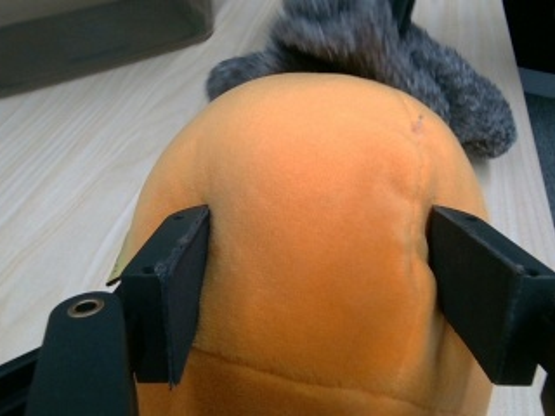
**Say the depth of pixel (373, 290).
[A] 0.04 m
[B] 0.15 m
[C] 0.02 m
[D] 0.08 m**
D

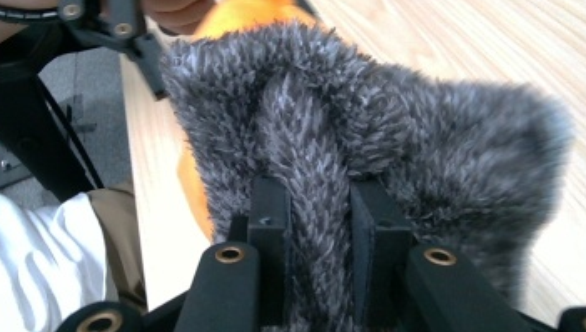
**Say the depth of pixel (535, 169).
[A] 0.20 m
[B] 0.05 m
[C] 0.10 m**
C

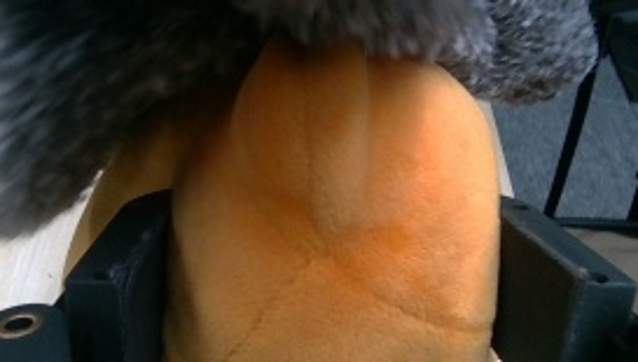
**Say the depth of pixel (118, 356).
[A] 0.07 m
[B] 0.47 m
[C] 0.24 m
[D] 0.13 m**
A

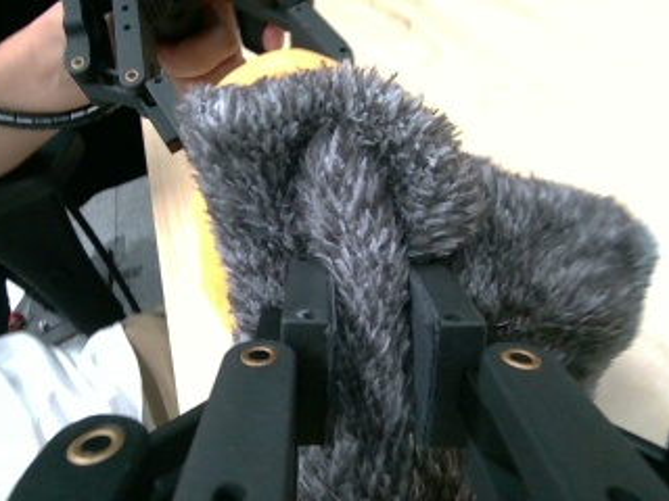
**Say the depth of pixel (182, 170).
[A] 0.38 m
[B] 2.33 m
[C] 1.27 m
[D] 0.69 m**
A

